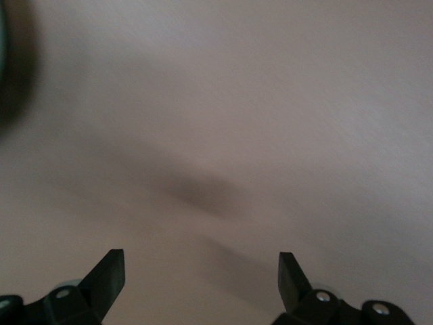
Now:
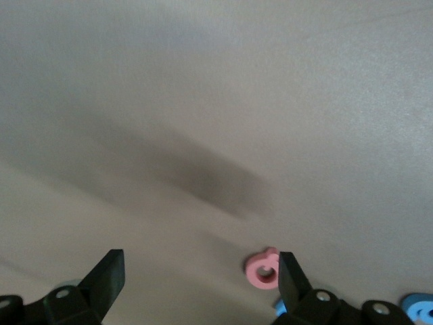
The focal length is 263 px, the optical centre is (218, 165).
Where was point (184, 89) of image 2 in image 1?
[272, 186]
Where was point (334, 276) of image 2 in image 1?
out of view
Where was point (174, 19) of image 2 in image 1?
[268, 133]
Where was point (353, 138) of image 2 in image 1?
[413, 224]
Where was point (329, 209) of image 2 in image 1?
[392, 282]
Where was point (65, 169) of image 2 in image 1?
[153, 251]
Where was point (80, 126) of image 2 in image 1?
[174, 215]
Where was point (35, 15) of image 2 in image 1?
[148, 128]
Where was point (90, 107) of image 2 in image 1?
[185, 199]
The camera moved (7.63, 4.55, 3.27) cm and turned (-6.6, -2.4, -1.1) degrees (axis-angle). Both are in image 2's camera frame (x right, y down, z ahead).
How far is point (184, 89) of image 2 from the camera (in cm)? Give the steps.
Same point in image 1: (272, 186)
Lens distortion: small
Without the rotation = (272, 186) rotated by (6.6, 2.4, 1.1) degrees = (283, 157)
Shift in x = 283 − 184 = 99 px
Pixels from centre = 283 − 218 = 65 px
Depth = (focal length × move right − pixels from centre × move ahead) ÷ shift = (263 × 7.63 − 65 × 3.27) ÷ 99 = (2006.69 − 212.55) ÷ 99 = 1794.14 ÷ 99 = 18.1 cm
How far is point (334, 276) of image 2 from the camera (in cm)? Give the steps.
Same point in image 1: out of view, so can't triangulate
Depth by eye ≈ 22.1 cm
